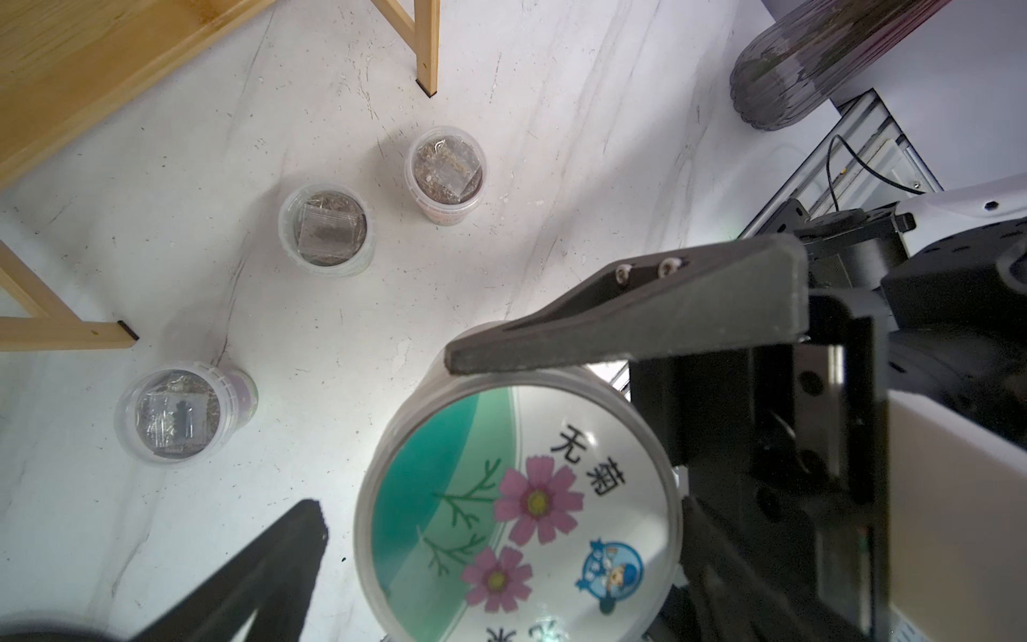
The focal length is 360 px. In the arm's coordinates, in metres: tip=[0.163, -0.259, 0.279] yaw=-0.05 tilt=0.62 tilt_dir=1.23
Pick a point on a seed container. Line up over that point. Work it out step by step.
Seed container: at (515, 518)
Spot straight below the gripper: (505, 520)
Gap right in the image ≈ 0.001 m
Gap up in the image ≈ 0.004 m
Image right, in the arm's axes = (cos(yaw), sin(yaw)) = (cos(-0.05), sin(-0.05)) = (0.999, -0.050)
Image up, in the arm's axes = (-sin(yaw), cos(yaw)) = (0.050, 0.999)
Move = gap right * image right + gap up * image up = 0.001 * (0.999, -0.050) + 0.004 * (0.050, 0.999) = (0.001, 0.004) m
Goal = tip + move = (0.163, -0.259) + (0.001, 0.004) = (0.164, -0.255) m
Length of the move = sqrt(0.001^2 + 0.004^2) = 0.004 m
Lined up before the move (within 0.02 m)? 0.004 < 0.02, so yes
